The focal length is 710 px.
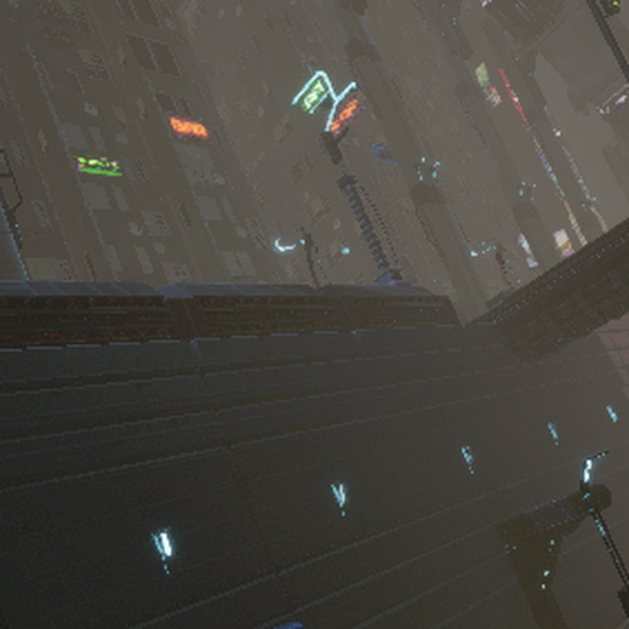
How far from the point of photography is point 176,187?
3621cm

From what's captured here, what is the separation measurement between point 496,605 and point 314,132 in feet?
112

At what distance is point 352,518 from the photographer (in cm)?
1795

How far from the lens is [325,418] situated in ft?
62.3

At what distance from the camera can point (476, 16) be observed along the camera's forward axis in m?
77.3

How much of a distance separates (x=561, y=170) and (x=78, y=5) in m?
33.4

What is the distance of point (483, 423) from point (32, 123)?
75.9 ft

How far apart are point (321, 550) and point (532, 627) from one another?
8.17 metres

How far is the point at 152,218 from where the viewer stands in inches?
1402

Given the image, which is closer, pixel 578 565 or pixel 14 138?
pixel 578 565

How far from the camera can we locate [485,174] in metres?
62.8

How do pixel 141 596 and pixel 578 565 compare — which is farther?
pixel 578 565

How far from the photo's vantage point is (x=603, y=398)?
102 ft

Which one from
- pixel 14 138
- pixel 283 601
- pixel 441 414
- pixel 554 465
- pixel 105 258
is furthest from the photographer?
pixel 14 138

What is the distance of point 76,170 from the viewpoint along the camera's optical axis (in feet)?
103

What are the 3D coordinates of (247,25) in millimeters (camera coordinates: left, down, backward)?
(4281, -17993, -51350)

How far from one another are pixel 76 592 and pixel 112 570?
0.85m

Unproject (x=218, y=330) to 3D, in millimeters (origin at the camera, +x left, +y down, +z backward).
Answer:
(2518, 536, -19171)

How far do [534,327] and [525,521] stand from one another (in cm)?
818

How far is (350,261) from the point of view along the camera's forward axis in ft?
149

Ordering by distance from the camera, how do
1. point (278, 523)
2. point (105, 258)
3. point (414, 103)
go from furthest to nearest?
point (414, 103), point (105, 258), point (278, 523)

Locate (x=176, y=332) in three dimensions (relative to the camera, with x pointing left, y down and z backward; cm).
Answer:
(341, 56, -1798)

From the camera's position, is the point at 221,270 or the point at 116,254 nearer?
the point at 116,254
